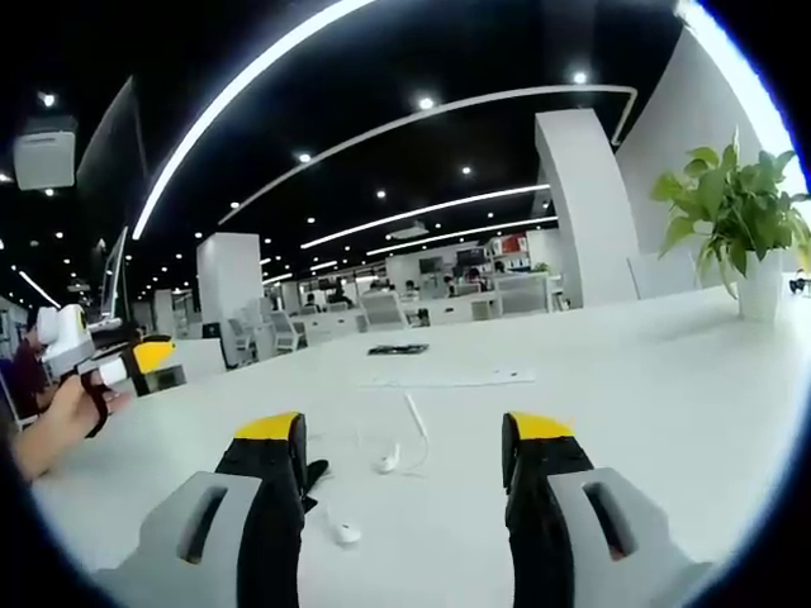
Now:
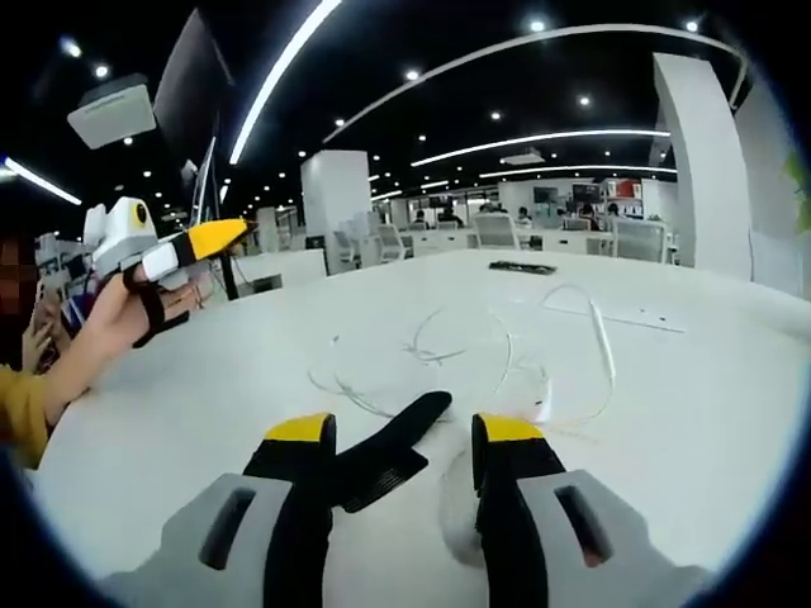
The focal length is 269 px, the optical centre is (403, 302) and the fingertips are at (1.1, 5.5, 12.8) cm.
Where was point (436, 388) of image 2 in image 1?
[318, 459]
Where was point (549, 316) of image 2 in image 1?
[413, 393]
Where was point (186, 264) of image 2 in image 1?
[129, 377]
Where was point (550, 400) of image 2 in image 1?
[398, 455]
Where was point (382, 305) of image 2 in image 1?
[276, 400]
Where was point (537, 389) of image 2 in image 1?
[385, 450]
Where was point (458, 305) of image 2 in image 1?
[337, 395]
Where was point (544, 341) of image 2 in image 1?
[402, 415]
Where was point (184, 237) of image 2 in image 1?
[129, 351]
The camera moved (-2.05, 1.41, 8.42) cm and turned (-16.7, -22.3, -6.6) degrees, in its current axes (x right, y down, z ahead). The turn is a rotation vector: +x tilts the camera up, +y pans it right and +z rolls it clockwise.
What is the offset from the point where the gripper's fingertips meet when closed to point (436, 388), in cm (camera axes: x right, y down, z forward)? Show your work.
Match in image 1: (318, 459)
Lens distortion: too large to triangulate
Estimated depth: about 17.1 cm
Right of the camera: about 2.2 cm
Down from the camera: about 5.7 cm
Offset = (right, down, depth) - fingertips = (2.2, 5.7, 17.1) - (1.1, 5.5, 12.8) = (1.1, 0.2, 4.3) cm
Between the fingers? no
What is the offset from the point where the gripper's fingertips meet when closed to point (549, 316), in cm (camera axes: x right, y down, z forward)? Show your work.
Match in image 1: (413, 393)
Lens distortion: too large to triangulate
Estimated depth: about 28.0 cm
Right of the camera: about 16.9 cm
Down from the camera: about 1.6 cm
Offset = (right, down, depth) - fingertips = (16.9, 1.6, 28.0) - (1.1, 5.5, 12.8) = (15.8, -3.9, 15.2) cm
Between the fingers? no
